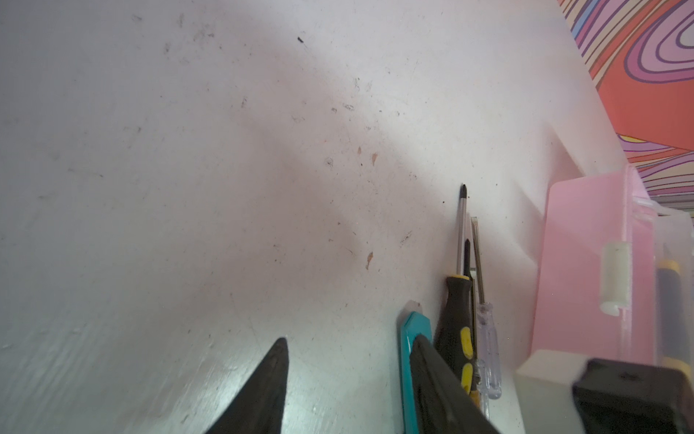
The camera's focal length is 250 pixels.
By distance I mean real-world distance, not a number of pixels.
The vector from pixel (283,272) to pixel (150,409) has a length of 72 mm.
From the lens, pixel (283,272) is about 132 mm away.
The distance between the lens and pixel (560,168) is 340 mm.
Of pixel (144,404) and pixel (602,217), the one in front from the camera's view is pixel (144,404).
